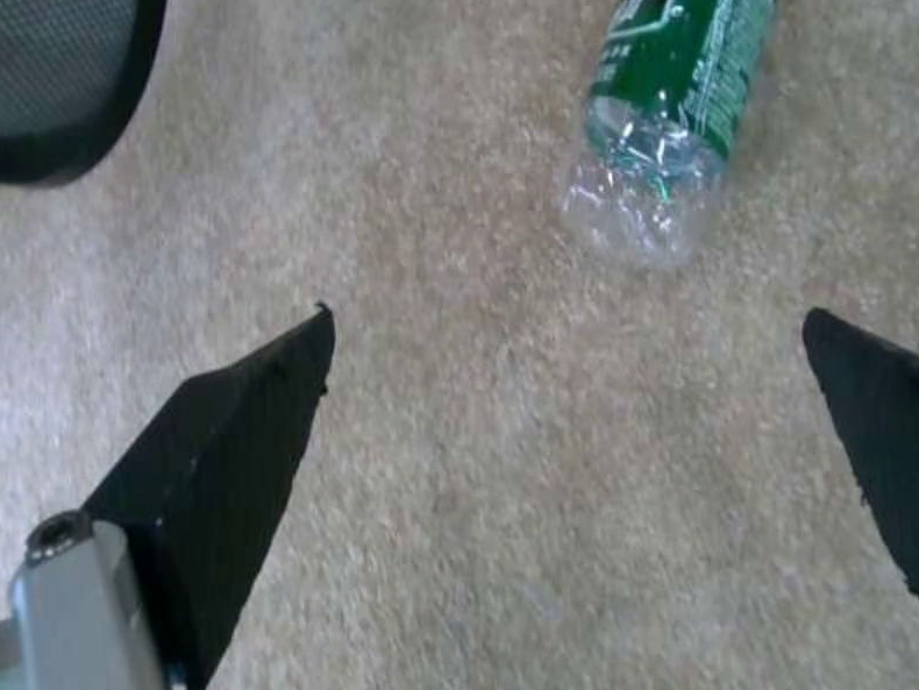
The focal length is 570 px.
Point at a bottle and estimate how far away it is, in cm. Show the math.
Pixel: (693, 15)
Opposite edges: (597, 66), (741, 112)
Apparent size = √((741 − 597)² + (112 − 66)²) = 151 px
True size ≈ 5.4 cm
Distance = focal length × true size ÷ apparent size = 570 × 5.4 ÷ 151 = 20.4 cm
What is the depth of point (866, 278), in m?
0.207
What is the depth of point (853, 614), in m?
0.191
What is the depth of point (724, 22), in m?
0.196
